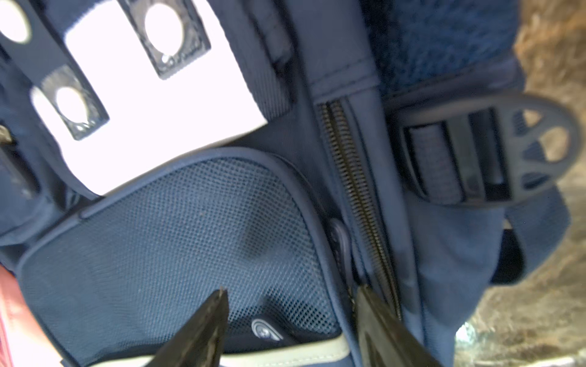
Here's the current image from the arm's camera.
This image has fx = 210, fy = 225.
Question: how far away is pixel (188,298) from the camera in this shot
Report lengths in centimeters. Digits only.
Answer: 11.8

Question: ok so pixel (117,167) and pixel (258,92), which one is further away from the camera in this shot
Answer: pixel (117,167)

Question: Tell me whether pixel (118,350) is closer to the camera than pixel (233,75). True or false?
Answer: False

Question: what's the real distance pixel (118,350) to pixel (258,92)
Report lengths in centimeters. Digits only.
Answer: 20.7

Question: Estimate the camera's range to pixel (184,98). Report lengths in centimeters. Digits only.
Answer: 8.9

